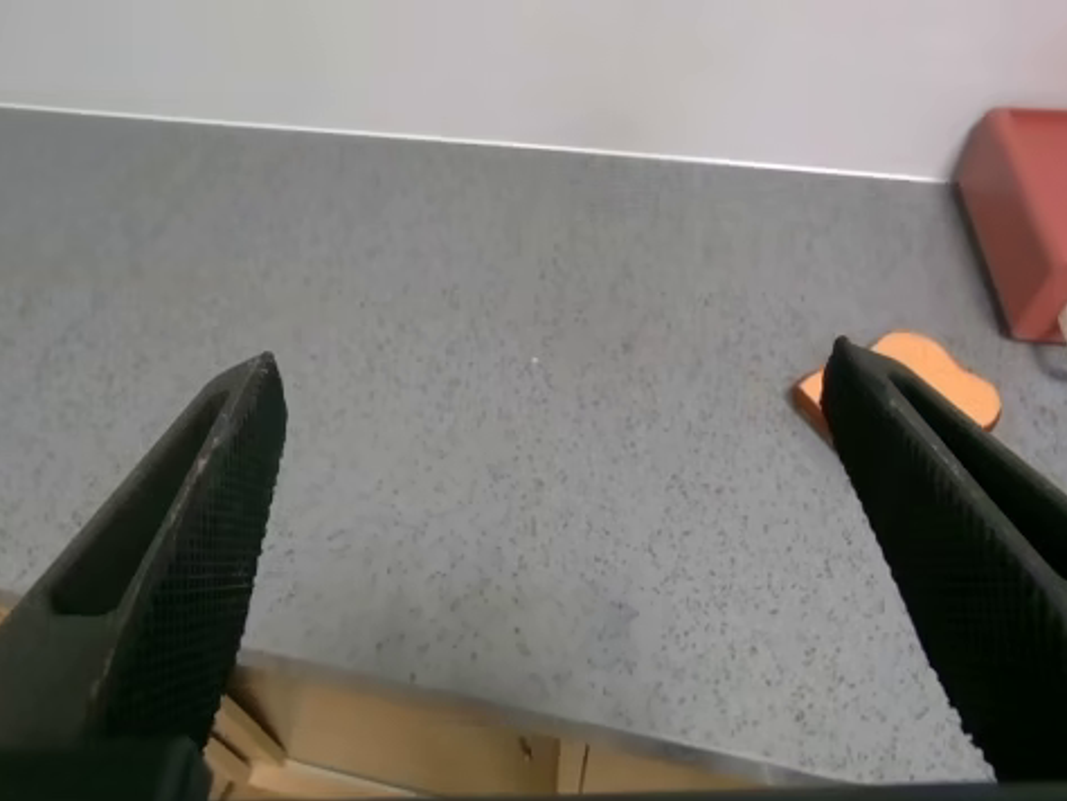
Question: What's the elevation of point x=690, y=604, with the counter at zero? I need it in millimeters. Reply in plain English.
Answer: It's 0 mm up.

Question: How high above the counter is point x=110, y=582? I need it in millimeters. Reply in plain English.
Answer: It's 343 mm up.

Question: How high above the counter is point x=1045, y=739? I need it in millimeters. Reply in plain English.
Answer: Its height is 333 mm.

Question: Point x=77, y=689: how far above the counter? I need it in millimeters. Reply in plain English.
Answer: Its height is 349 mm.

